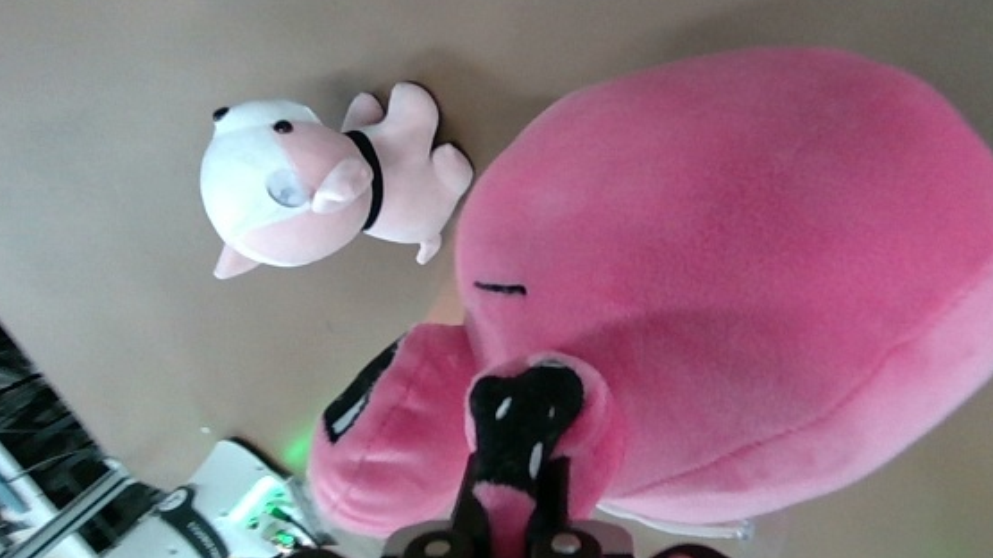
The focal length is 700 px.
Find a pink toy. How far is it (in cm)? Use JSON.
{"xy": [292, 185], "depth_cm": 42.2}
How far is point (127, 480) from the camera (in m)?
1.577
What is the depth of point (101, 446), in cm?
154.8
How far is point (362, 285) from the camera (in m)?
0.707
